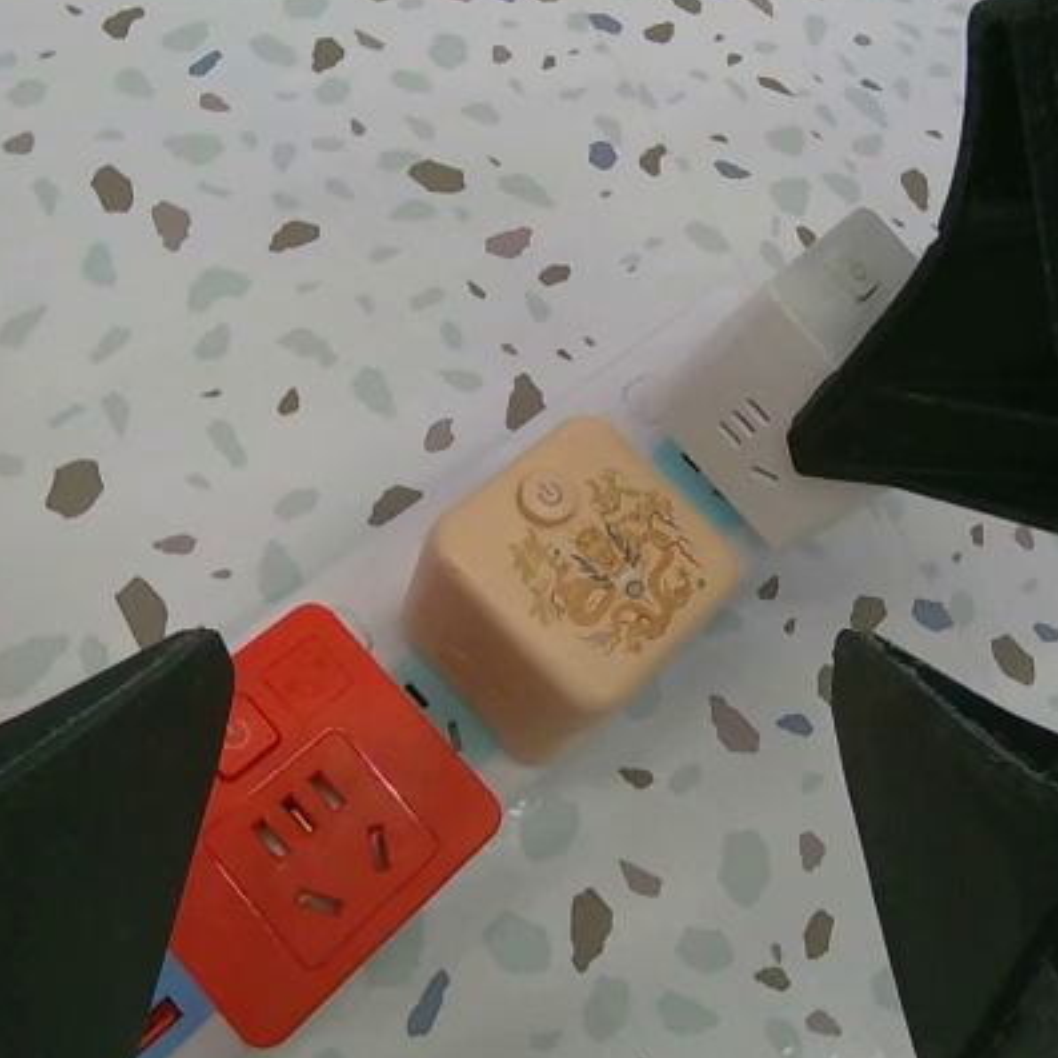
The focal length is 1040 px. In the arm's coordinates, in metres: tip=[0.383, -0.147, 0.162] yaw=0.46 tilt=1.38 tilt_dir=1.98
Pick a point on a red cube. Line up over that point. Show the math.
Red cube: pixel (315, 803)
Spot straight below the gripper: (460, 764)
Error right in the picture ≈ -0.025 m
Error up in the picture ≈ -0.009 m
Picture right, in the arm's axes = (cos(yaw), sin(yaw)) = (cos(0.46), sin(0.46)) = (0.896, 0.444)
Picture up, in the arm's axes = (-sin(yaw), cos(yaw)) = (-0.444, 0.896)
Move = error right * picture right + error up * picture up = -0.025 * (0.896, 0.444) + (-0.009) * (-0.444, 0.896) = (-0.018, -0.019) m
Target = tip + move = (0.383, -0.147) + (-0.018, -0.019) = (0.365, -0.166) m
Distance to move = sqrt((-0.018)^2 + (-0.019)^2) = 0.026 m
Lined up to begin with (within 0.02 m)? 0.026 >= 0.02, so no
